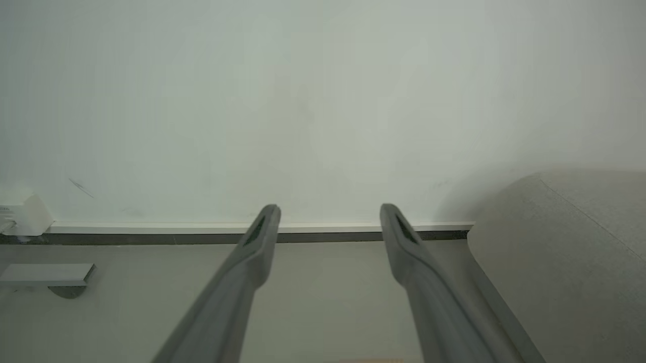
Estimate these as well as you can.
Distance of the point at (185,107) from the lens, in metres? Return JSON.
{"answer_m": 0.440}
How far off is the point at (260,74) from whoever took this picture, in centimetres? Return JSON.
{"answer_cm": 42.5}
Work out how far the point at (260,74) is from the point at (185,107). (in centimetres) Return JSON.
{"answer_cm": 14.9}
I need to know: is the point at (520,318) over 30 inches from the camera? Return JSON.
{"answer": false}
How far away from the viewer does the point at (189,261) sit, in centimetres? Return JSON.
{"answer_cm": 59.9}
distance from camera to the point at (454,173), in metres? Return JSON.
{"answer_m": 0.614}
